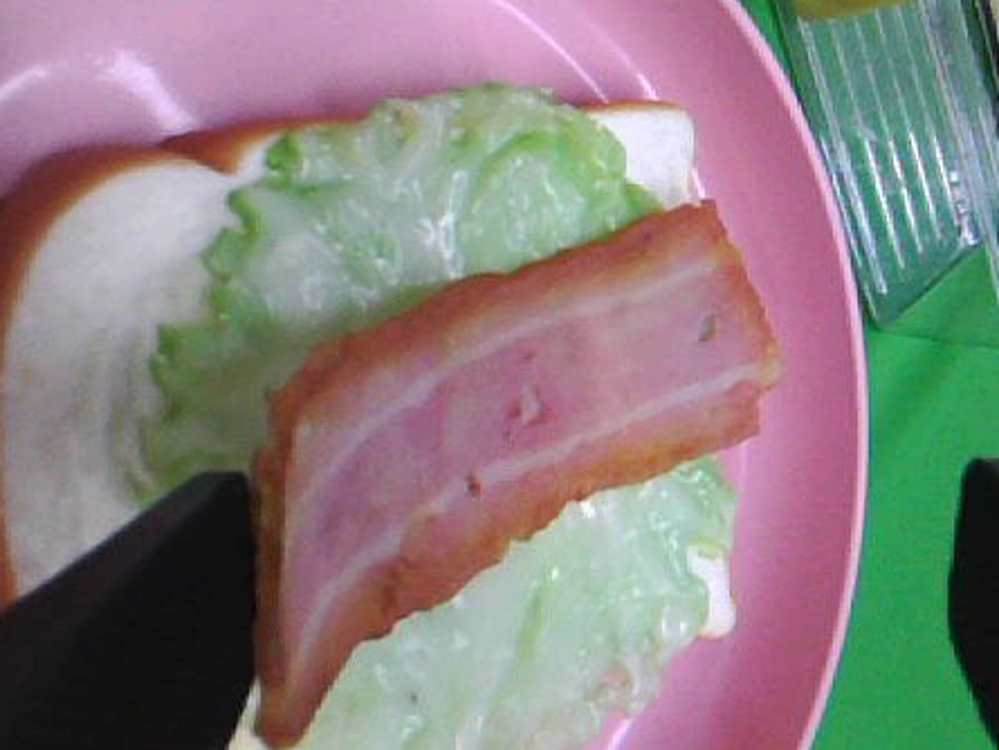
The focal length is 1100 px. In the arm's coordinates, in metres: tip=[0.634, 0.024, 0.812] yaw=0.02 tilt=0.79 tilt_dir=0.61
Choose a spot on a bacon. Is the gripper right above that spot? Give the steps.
Bacon: pixel (441, 427)
Where the gripper would land: (351, 477)
Gap right in the image ≈ 0.009 m
Gap up in the image ≈ 0.008 m
Image right, in the arm's axes = (cos(yaw), sin(yaw)) = (cos(0.02), sin(0.02)) = (1.000, 0.020)
Image up, in the arm's axes = (-sin(yaw), cos(yaw)) = (-0.020, 1.000)
Move = gap right · image right + gap up · image up = 0.009 · (1.000, 0.020) + 0.008 · (-0.020, 1.000) = (0.009, 0.008) m
Target = tip + move = (0.634, 0.024) + (0.009, 0.008) = (0.643, 0.032) m
Length of the move = √(0.009² + 0.008²) = 0.012 m
Lined up (within 0.02 m)? 0.012 < 0.02, so yes
